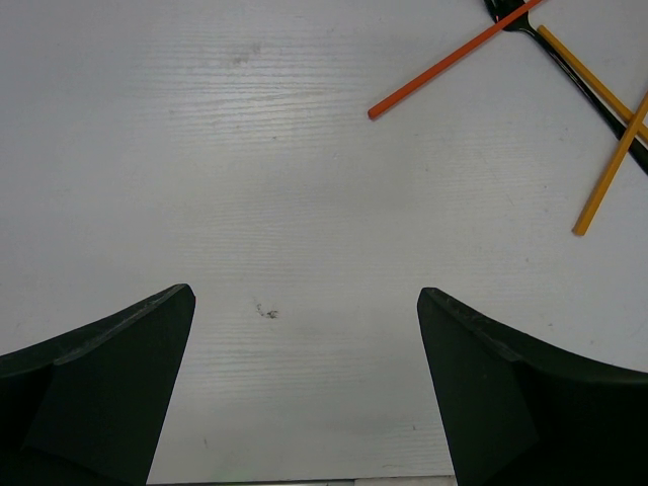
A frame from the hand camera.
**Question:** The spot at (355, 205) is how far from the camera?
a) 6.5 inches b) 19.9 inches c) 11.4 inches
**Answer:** c

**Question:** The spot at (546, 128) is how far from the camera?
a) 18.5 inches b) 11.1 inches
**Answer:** b

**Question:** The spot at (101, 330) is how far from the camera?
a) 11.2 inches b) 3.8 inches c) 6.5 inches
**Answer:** b

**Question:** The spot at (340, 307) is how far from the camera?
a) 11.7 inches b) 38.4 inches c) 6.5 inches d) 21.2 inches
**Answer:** a

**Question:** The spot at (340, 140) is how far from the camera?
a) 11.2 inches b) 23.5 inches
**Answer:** a

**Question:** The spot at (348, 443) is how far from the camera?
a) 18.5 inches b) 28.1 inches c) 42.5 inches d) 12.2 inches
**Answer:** d

